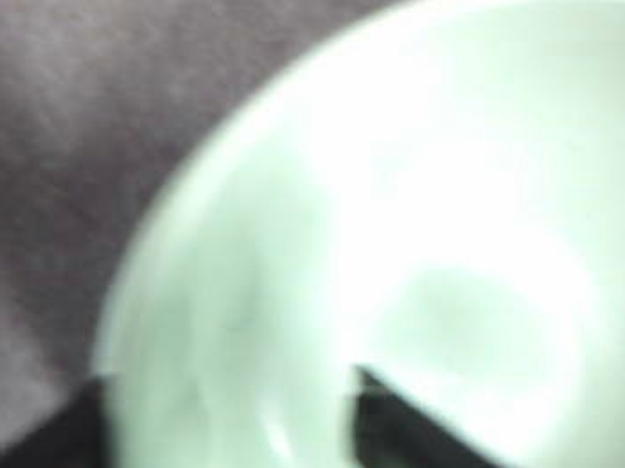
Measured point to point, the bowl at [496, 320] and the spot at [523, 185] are 3.7 cm apart.
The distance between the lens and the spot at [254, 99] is 22.5 cm.
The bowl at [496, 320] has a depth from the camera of 21.1 cm.
